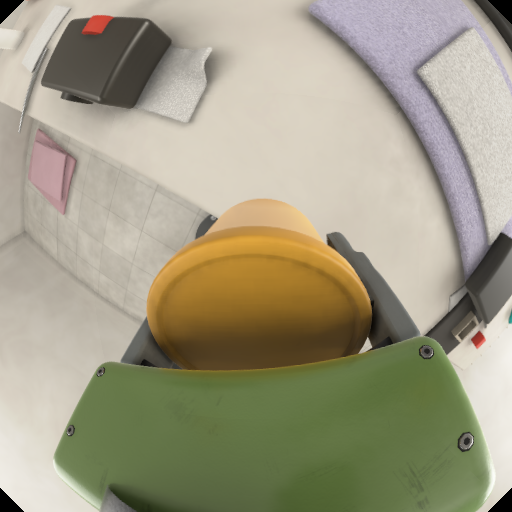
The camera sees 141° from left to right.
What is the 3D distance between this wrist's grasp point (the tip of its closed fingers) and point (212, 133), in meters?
0.23

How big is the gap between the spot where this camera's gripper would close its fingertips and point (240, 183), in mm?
193

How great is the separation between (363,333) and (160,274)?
3.00 inches

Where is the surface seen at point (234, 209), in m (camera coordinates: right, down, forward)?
(-0.012, -0.026, 0.113)

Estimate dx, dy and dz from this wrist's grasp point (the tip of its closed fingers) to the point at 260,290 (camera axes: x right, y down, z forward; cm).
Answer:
(-0.4, 1.0, -8.2)

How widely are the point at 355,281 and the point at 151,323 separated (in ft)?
0.25

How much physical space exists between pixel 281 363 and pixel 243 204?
8.6 centimetres

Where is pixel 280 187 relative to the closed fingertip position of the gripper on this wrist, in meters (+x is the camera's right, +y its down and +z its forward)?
(0.031, -0.104, 0.155)

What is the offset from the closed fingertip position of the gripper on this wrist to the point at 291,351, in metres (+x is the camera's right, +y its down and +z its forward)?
(0.009, 0.038, -0.069)

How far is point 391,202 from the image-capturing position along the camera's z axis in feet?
0.97

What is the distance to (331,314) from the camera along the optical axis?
0.220ft

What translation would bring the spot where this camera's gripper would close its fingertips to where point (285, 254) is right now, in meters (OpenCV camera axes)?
(0.002, -0.001, -0.091)

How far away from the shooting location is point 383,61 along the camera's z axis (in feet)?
0.54

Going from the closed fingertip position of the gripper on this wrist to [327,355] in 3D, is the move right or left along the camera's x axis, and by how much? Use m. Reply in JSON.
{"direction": "right", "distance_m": 0.025}

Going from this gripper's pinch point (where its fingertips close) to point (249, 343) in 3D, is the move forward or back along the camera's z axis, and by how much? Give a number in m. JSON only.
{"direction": "back", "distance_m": 0.070}

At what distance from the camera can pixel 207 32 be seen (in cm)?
18.0

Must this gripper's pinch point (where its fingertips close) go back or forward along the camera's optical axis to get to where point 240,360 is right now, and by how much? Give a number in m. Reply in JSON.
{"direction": "back", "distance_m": 0.064}

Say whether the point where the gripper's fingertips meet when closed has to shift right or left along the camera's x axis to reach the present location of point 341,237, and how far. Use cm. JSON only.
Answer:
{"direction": "right", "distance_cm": 4.7}

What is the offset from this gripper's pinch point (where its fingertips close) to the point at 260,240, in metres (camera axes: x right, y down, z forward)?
(-0.005, -0.005, -0.092)

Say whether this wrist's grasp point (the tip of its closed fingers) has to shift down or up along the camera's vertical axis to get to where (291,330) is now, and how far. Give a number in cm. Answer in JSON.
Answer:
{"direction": "down", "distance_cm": 2.6}
